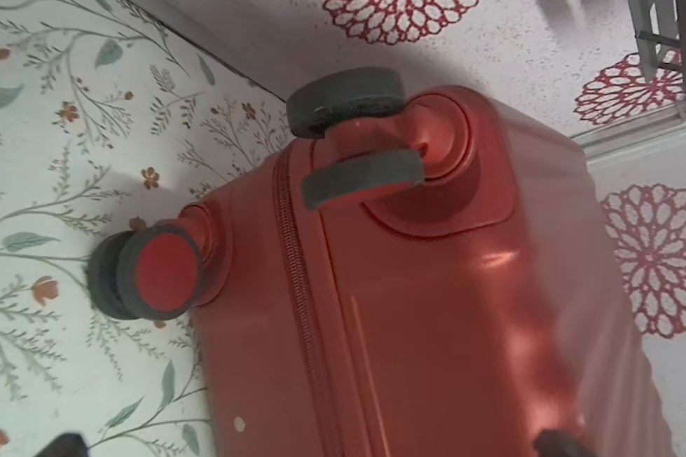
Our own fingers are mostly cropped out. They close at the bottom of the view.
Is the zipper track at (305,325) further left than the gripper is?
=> yes
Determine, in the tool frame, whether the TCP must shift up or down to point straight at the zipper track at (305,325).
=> down
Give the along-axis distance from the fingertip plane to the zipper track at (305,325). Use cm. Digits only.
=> 14
